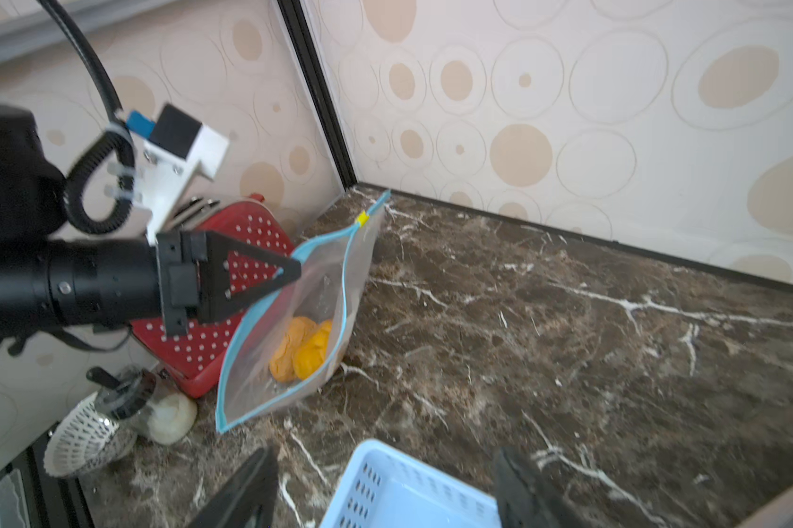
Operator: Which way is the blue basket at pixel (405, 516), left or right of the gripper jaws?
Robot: Right
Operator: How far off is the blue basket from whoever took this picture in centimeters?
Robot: 33.2 centimeters
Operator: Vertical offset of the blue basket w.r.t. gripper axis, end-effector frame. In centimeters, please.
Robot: Down: 26.6 centimeters
